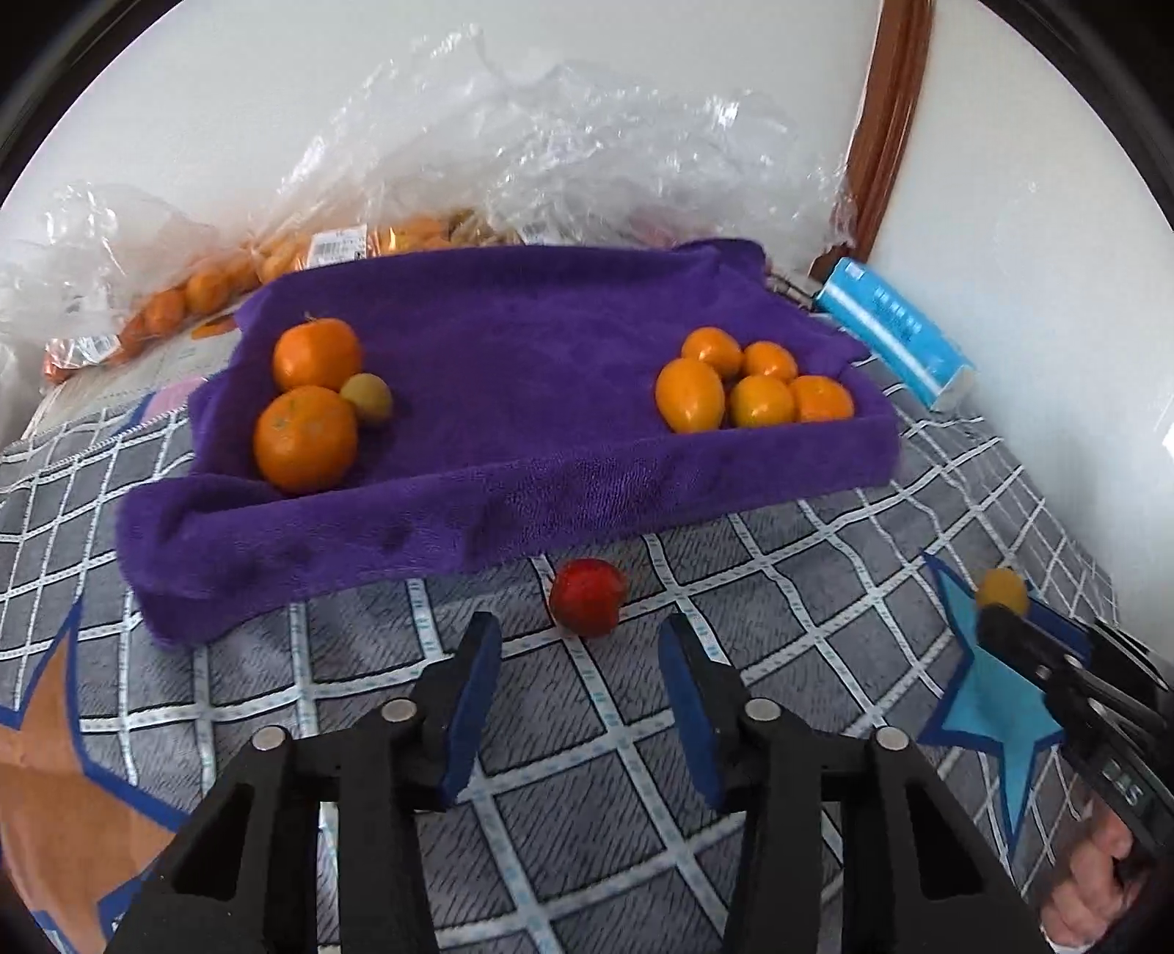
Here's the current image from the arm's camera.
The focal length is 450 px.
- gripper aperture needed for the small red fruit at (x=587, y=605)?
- Roughly 2.1 centimetres
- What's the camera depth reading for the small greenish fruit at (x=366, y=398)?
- Roughly 16.5 centimetres
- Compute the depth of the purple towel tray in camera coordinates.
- Roughly 13.2 centimetres
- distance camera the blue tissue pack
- Roughly 29.9 centimetres
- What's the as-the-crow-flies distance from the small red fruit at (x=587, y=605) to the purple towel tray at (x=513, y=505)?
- Roughly 3.6 centimetres
